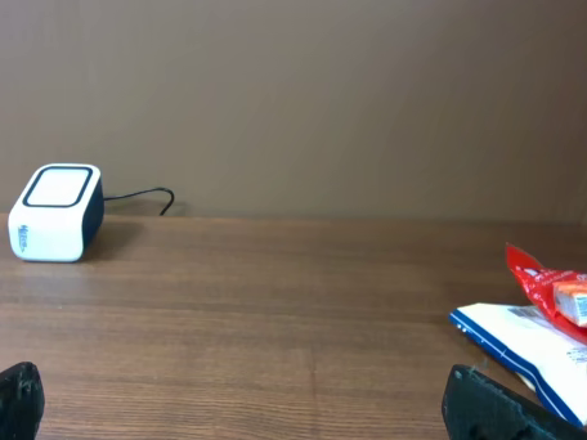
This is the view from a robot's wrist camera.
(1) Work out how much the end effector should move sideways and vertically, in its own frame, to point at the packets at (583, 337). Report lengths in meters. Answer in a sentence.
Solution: The alignment correction needed for the packets at (583, 337) in the gripper frame is 0.259 metres right and 0.135 metres down.
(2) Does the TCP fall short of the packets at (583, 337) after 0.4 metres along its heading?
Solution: No.
